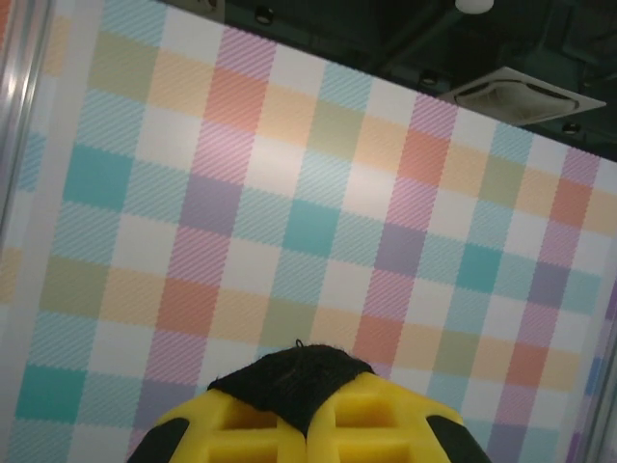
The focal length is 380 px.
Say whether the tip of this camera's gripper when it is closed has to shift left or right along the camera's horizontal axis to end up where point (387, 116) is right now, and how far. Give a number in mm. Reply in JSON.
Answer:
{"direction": "right", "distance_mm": 147}

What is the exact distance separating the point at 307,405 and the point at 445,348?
75.4 cm

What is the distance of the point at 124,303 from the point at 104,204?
16.0 cm

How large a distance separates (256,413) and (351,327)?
2.104 ft

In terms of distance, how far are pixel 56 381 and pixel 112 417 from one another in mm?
105

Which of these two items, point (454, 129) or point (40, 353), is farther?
point (454, 129)

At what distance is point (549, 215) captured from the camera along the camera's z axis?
0.762 m

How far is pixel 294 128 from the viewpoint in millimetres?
633

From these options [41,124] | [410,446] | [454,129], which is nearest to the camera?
[410,446]

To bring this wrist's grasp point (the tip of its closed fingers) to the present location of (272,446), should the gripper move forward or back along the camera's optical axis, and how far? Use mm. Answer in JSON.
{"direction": "back", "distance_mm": 35}

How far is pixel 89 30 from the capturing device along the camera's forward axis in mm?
552

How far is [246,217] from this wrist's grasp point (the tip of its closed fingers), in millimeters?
550

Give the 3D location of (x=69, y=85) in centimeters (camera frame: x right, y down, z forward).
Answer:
(-34.5, -21.8, 55.4)

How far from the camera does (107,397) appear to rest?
61.0 cm

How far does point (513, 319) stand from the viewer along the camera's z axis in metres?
0.768

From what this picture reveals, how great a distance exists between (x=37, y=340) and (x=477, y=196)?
794 millimetres

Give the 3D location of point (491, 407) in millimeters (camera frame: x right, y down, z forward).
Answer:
(390, 362, 776)

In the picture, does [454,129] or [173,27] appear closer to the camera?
[173,27]

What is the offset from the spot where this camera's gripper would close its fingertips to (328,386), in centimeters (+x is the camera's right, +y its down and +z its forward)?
(0.4, -0.5, -2.0)

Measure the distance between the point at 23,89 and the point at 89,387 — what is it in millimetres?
459

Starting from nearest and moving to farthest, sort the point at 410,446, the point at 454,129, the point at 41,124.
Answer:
the point at 410,446 → the point at 41,124 → the point at 454,129

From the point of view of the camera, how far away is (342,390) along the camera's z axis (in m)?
0.072

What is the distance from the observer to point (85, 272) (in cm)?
58.5

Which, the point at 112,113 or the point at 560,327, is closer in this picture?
the point at 112,113

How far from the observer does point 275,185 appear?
63.6cm

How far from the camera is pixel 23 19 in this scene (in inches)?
20.12

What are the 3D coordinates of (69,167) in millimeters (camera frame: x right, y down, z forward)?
(-351, -99, 566)
